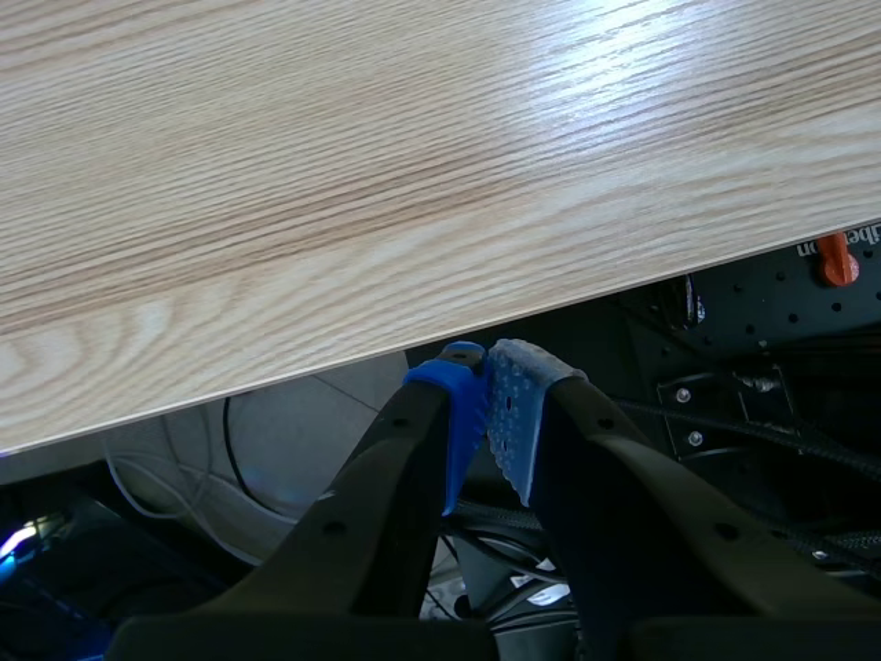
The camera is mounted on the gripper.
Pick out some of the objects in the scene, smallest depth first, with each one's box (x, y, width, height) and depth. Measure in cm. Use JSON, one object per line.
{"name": "black cable", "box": [449, 526, 117, 57], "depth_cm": 33.8}
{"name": "orange plastic knob", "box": [818, 233, 41, 53], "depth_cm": 35.0}
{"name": "black cable", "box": [490, 609, 88, 22], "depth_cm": 35.5}
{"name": "black cable", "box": [479, 580, 69, 41], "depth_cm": 35.9}
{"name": "black cable", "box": [453, 499, 88, 31], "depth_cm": 36.1}

